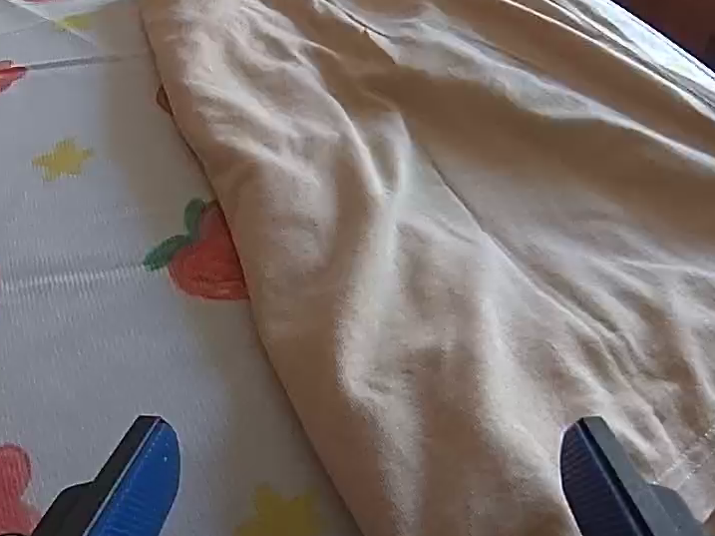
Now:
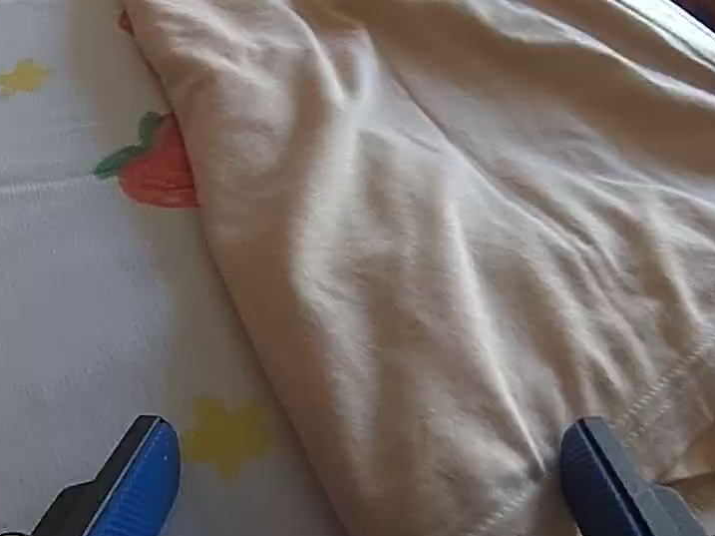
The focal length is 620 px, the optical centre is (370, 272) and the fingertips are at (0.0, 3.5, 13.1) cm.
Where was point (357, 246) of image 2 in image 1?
[401, 342]
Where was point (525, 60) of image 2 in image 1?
[551, 136]
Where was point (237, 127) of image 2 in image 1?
[283, 222]
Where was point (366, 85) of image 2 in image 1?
[403, 173]
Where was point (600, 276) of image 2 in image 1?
[624, 363]
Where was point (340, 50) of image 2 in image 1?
[376, 135]
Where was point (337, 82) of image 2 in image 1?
[375, 172]
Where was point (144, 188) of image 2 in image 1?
[194, 280]
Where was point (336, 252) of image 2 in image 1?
[382, 349]
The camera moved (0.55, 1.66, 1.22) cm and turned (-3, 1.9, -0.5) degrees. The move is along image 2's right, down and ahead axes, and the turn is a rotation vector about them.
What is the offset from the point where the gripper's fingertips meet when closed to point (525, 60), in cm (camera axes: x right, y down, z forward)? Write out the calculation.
Same point in image 1: (551, 136)
Lens distortion: too large to triangulate
Depth ~ 21.0 cm
Right of the camera ~ 5.6 cm
Down from the camera ~ -7.7 cm
Offset = (right, down, depth) - fingertips = (5.6, -7.7, 21.0) - (0.0, 3.5, 13.1) = (5.6, -11.2, 7.9) cm
Between the fingers? no
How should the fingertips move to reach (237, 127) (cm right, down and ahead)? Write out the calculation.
Same point in image 1: (283, 222)
Lens distortion: too large to triangulate
Depth ~ 17.1 cm
Right of the camera ~ -3.8 cm
Down from the camera ~ -4.1 cm
Offset = (right, down, depth) - fingertips = (-3.8, -4.1, 17.1) - (0.0, 3.5, 13.1) = (-3.8, -7.6, 4.0) cm
Between the fingers? no
